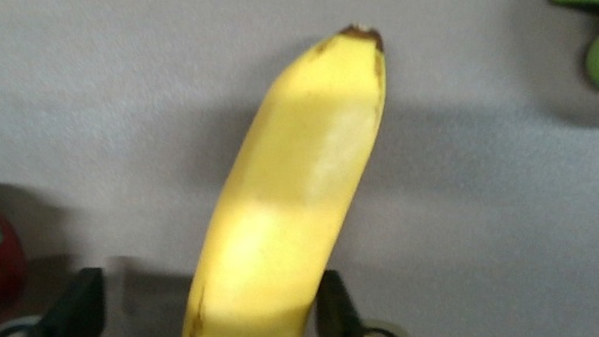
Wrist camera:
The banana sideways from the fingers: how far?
2.5 centimetres to the right

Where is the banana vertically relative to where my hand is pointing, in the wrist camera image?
5.0 centimetres up

